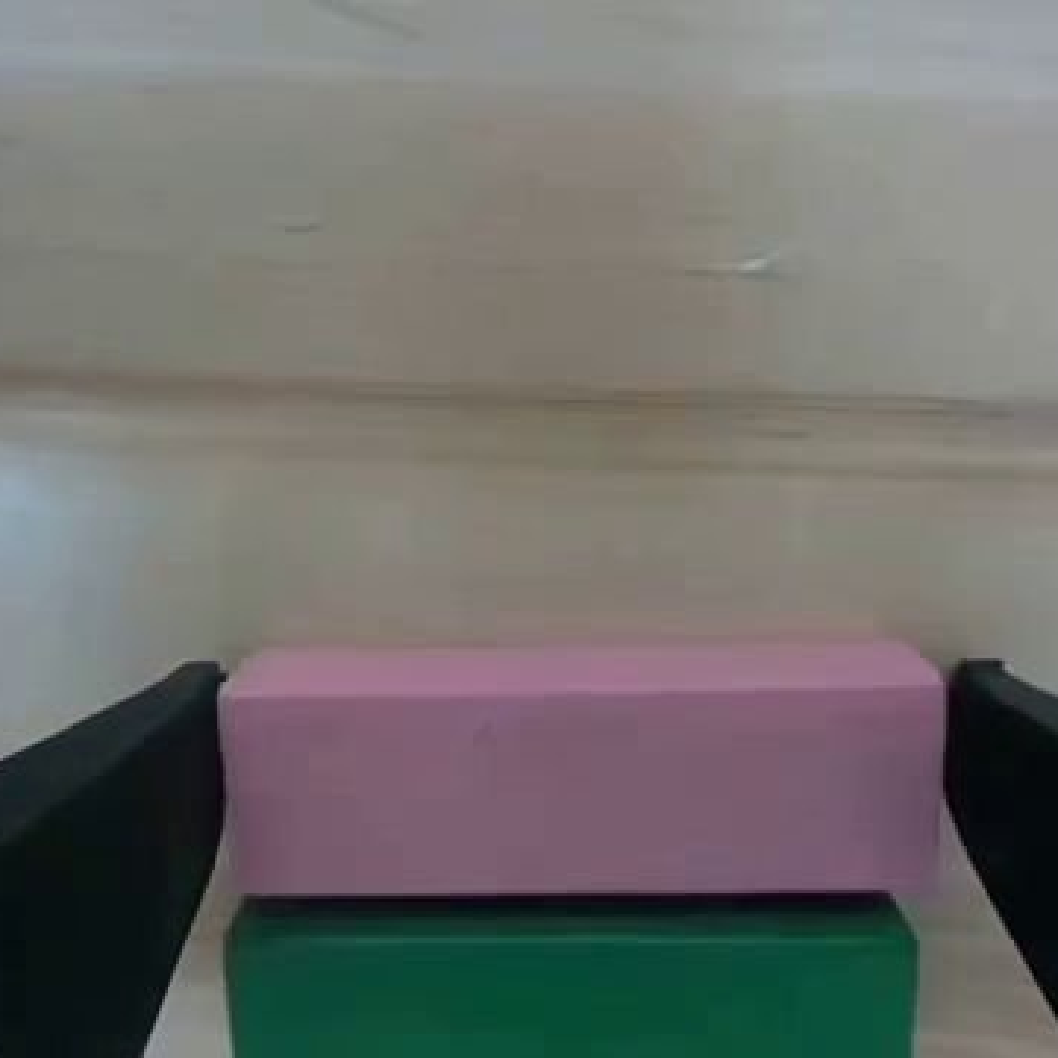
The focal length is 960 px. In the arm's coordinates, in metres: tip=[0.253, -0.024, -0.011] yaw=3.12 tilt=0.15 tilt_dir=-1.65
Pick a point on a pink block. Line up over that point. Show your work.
Pink block: at (580, 771)
Spot straight below the gripper: (593, 704)
Error right in the image ~ -0.002 m
Error up in the image ~ -0.002 m
Image right, in the arm's axes = (cos(yaw), sin(yaw)) = (cos(3.12), sin(3.12)) = (-1.000, 0.022)
Image up, in the arm's axes = (-sin(yaw), cos(yaw)) = (-0.022, -1.000)
Move = error right * image right + error up * image up = -0.002 * (-1.000, 0.022) + (-0.002) * (-0.022, -1.000) = (0.002, 0.002) m
Target = tip + move = (0.253, -0.024) + (0.002, 0.002) = (0.255, -0.022) m
Distance to move = sqrt(0.002**2 + 0.002**2) = 0.003 m
Lined up before the move (within 0.02 m)? 0.003 < 0.02, so yes
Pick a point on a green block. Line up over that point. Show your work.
Green block: at (568, 985)
Spot straight below the gripper: (593, 704)
Error right in the image ~ -0.003 m
Error up in the image ~ -0.026 m
Image right, in the arm's axes = (cos(yaw), sin(yaw)) = (cos(3.12), sin(3.12)) = (-1.000, 0.022)
Image up, in the arm's axes = (-sin(yaw), cos(yaw)) = (-0.022, -1.000)
Move = error right * image right + error up * image up = -0.003 * (-1.000, 0.022) + (-0.026) * (-0.022, -1.000) = (0.004, 0.026) m
Target = tip + move = (0.253, -0.024) + (0.004, 0.026) = (0.257, 0.002) m
Distance to move = sqrt(0.004**2 + 0.026**2) = 0.026 m
Lined up before the move (within 0.02 m)? 0.026 >= 0.02, so no
